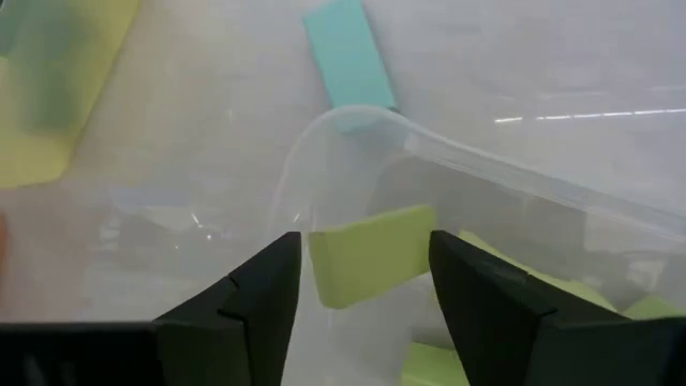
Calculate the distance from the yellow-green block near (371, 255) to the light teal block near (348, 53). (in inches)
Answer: 4.3 inches
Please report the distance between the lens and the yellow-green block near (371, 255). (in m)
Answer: 0.111 metres
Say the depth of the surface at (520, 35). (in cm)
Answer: 16.0 centimetres
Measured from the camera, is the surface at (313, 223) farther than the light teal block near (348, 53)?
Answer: yes
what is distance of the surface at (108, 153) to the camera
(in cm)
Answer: 25.3 centimetres
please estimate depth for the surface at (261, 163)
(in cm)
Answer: 21.1 centimetres
